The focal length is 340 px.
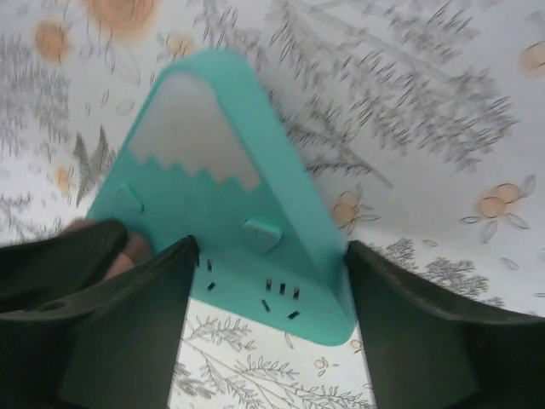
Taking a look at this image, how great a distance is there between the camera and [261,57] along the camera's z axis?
5.89 inches

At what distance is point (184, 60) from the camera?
11.2cm

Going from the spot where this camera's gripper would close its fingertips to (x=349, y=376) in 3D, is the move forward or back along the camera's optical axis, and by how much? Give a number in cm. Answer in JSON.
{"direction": "forward", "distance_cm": 4.4}

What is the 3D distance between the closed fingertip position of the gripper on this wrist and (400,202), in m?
0.062

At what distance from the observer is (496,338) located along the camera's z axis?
0.050m

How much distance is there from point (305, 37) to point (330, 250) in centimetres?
9.1

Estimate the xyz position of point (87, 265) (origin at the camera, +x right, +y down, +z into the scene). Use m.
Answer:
(-0.071, 0.024, 0.126)

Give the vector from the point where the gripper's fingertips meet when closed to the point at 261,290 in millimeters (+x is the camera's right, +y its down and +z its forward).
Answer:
(-4, 20, 1)

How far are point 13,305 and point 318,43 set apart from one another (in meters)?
0.151

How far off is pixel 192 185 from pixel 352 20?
9.2 cm

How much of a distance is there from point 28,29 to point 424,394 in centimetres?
24.7

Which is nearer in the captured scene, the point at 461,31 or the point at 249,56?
the point at 461,31

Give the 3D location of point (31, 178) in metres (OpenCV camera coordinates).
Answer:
(-0.164, -0.017, 0.224)

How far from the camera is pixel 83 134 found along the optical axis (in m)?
0.197

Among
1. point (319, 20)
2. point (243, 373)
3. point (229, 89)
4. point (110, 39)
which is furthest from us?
point (243, 373)

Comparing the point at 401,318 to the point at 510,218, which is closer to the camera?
the point at 401,318

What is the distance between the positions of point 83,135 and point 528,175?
0.226m

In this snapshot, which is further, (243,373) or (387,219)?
(243,373)

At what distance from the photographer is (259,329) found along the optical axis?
0.204 m

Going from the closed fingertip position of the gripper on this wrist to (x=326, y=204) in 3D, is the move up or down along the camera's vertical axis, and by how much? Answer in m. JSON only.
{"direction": "up", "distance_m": 0.019}

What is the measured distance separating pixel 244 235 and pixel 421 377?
8.0 centimetres

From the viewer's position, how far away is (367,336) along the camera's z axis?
0.118m

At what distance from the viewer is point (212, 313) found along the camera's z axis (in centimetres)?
21.2

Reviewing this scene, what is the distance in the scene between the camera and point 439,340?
6.7 cm

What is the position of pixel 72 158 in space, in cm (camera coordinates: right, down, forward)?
(-12.5, -2.7, 20.6)

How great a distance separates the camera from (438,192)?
14.4cm

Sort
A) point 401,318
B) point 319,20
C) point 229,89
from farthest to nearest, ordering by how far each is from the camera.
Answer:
point 319,20
point 229,89
point 401,318
